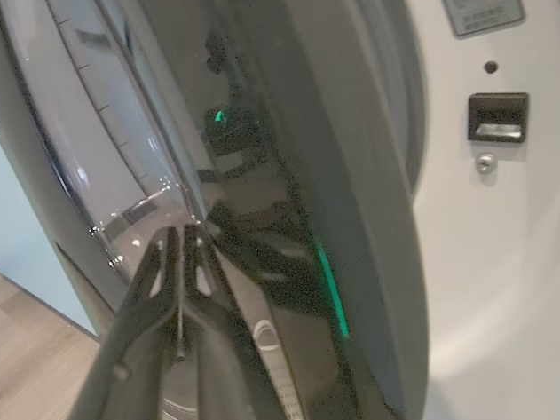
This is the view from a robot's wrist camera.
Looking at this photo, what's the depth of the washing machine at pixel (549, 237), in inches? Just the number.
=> 7.2
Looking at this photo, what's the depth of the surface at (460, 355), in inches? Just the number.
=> 9.4
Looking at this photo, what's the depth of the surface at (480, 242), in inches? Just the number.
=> 8.0
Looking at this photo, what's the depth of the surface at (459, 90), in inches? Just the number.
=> 7.0
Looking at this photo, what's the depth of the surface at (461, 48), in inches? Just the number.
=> 6.7
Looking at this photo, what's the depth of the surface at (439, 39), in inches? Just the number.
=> 6.7
